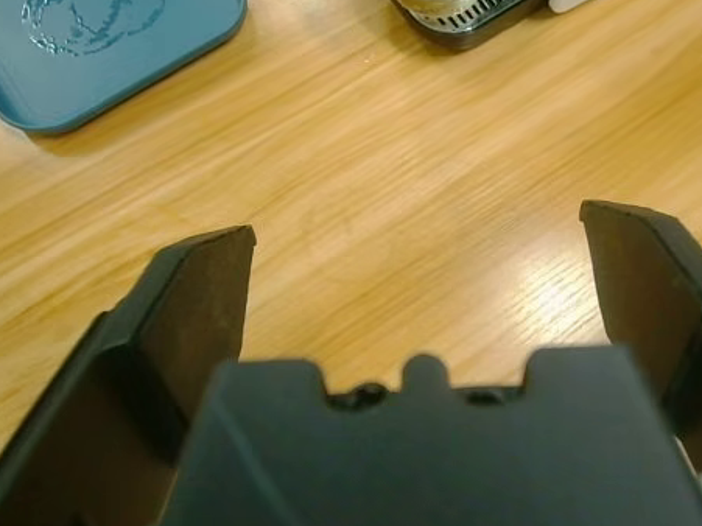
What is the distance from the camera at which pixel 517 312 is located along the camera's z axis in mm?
268

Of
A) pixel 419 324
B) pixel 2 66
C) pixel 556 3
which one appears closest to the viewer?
pixel 419 324

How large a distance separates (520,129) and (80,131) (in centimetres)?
27.6

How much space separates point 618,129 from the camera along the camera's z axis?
0.291 metres

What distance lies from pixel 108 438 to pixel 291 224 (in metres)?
0.215

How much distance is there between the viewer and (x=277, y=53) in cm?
31.4

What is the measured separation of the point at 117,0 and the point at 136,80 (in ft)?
0.226

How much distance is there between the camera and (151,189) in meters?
0.295

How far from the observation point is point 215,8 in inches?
12.58

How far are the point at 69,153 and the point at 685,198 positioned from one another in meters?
0.389

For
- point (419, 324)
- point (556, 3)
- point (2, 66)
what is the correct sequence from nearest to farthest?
point (419, 324)
point (556, 3)
point (2, 66)

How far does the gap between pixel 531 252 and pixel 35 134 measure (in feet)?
1.024

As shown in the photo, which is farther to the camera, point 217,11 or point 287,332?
point 217,11

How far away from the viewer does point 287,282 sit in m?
0.279

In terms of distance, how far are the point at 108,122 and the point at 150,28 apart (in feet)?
0.226

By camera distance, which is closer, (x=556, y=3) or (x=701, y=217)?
(x=701, y=217)

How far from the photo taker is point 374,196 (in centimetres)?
28.8

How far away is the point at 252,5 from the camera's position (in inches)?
12.71

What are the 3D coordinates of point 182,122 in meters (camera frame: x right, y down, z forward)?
(-0.104, -0.088, 0.305)

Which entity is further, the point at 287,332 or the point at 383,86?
the point at 383,86

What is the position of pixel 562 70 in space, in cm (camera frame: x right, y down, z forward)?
(14.5, -13.3, 30.3)

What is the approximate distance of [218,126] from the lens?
0.303 m

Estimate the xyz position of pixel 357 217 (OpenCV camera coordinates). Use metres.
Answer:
(0.004, -0.028, 0.286)
